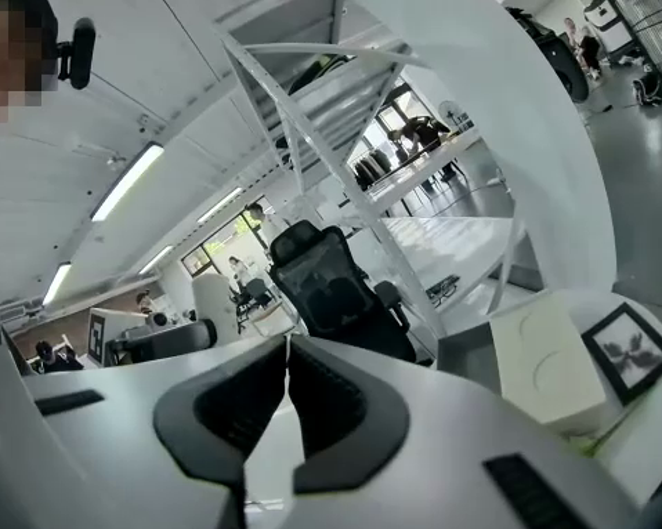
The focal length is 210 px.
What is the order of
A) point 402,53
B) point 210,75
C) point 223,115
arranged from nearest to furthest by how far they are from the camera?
point 402,53
point 210,75
point 223,115

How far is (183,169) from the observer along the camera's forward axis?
240.3cm

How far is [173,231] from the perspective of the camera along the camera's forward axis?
11.325ft

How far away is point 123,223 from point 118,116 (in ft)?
6.81

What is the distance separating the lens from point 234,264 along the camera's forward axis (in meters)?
3.94

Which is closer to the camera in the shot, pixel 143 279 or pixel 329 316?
pixel 329 316

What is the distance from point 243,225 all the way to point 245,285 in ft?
4.02

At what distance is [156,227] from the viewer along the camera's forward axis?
318.6cm

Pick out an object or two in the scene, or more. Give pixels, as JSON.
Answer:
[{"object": "lid", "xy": [547, 361]}]

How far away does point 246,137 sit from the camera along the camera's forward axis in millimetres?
2895

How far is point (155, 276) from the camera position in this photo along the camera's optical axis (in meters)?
3.68

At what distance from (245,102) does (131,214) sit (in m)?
2.50

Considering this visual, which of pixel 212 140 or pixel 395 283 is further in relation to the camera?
pixel 212 140

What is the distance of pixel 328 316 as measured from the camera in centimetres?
126.1

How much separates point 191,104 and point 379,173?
13.589ft

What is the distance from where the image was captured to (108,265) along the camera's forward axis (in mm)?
2832

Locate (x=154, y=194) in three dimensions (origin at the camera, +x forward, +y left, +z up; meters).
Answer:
(2.363, 2.693, 1.021)

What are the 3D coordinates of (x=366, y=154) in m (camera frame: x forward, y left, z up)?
(4.614, -0.940, 2.619)
